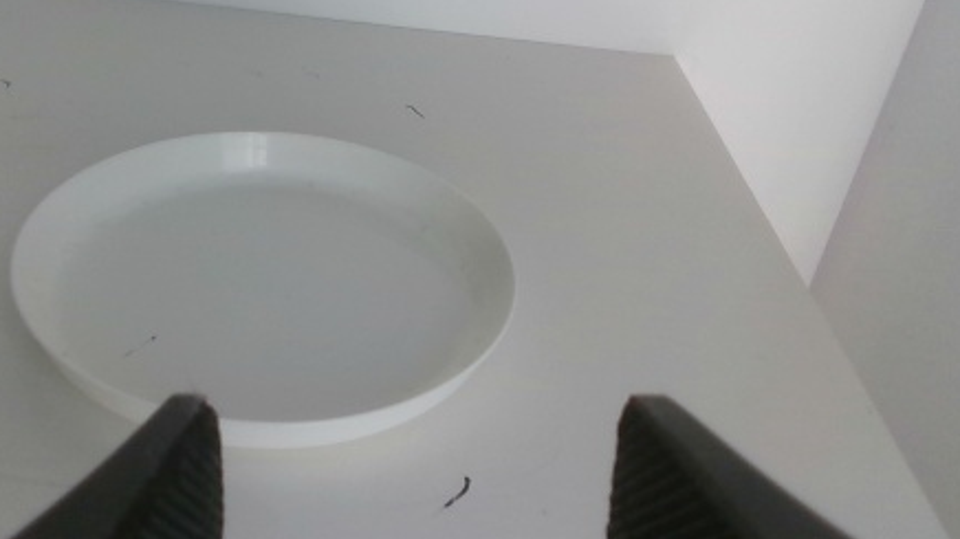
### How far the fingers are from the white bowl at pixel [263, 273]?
About 27.9 centimeters straight-line.

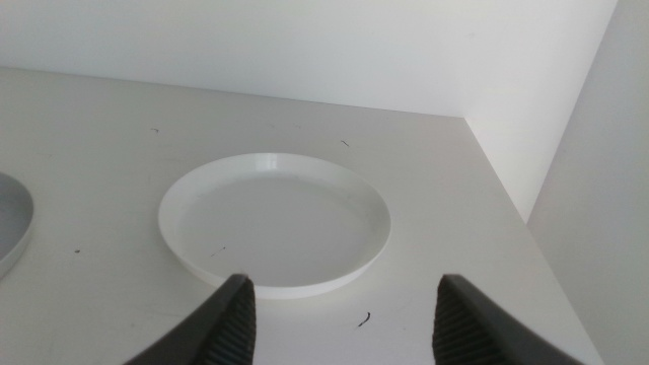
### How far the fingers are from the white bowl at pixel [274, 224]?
About 27.1 centimeters straight-line.

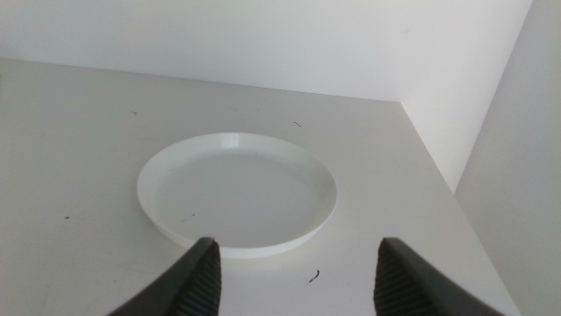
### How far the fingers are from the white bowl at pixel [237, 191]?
About 27.6 centimeters straight-line.

